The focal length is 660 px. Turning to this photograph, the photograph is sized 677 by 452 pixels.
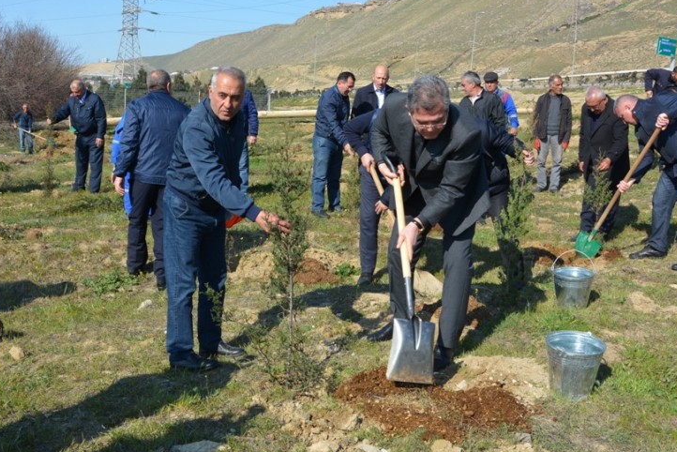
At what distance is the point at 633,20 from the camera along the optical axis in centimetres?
7266

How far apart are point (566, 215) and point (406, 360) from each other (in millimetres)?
6684

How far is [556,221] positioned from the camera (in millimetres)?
9571

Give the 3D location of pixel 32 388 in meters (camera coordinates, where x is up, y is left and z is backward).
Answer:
(-1.11, 2.09, -4.42)

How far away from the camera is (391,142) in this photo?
475 cm

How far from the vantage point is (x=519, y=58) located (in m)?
70.6

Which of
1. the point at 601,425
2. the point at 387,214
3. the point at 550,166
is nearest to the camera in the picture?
the point at 601,425

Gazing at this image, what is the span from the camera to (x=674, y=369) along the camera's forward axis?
4.49 m

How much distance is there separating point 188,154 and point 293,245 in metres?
0.91

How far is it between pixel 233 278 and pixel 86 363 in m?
2.24

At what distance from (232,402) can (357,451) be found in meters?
0.99

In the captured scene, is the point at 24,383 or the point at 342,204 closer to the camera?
the point at 24,383

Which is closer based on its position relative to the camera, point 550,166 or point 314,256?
point 314,256

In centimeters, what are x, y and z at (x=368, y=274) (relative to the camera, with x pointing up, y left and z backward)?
(-48, -30, -658)

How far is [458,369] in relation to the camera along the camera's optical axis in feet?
15.2

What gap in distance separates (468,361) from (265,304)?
2.15 metres

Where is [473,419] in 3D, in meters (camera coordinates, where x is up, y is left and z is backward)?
(-1.13, -0.78, -3.86)

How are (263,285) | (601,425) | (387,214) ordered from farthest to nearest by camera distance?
(387,214), (263,285), (601,425)

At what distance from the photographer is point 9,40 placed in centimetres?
3072

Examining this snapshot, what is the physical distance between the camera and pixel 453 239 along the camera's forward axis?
4580 millimetres

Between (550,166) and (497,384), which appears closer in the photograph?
(497,384)

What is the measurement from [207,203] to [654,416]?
10.2 ft

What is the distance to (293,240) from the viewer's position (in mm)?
4204
